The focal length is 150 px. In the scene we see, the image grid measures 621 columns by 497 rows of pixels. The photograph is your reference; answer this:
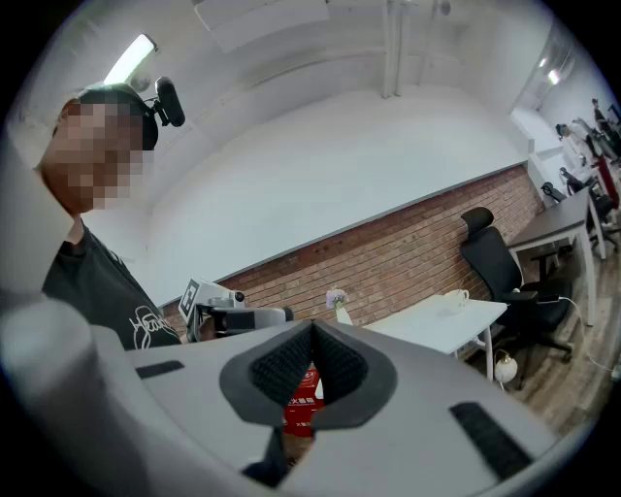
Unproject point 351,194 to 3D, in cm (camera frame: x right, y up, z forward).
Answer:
(28.8, 38.3, 101.3)

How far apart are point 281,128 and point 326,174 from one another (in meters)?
0.921

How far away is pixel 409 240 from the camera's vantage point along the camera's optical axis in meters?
0.984

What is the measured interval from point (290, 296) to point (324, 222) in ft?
2.011

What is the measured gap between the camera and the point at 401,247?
3.247 feet

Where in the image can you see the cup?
(455, 296)

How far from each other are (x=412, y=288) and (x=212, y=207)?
191.3 centimetres

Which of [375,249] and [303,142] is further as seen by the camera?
[303,142]

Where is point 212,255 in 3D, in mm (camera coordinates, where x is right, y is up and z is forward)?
(-894, -76, 1179)

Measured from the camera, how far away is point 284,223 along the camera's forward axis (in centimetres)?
107.9

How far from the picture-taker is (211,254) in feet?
3.894

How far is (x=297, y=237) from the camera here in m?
1.033

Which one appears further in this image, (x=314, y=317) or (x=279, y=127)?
(x=279, y=127)

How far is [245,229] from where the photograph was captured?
115.0cm

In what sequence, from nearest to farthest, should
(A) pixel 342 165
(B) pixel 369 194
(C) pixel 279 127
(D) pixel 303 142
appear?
(B) pixel 369 194
(A) pixel 342 165
(D) pixel 303 142
(C) pixel 279 127

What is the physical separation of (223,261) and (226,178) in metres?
0.914

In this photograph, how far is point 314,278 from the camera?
1087mm

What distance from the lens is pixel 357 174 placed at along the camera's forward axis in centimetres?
103.9
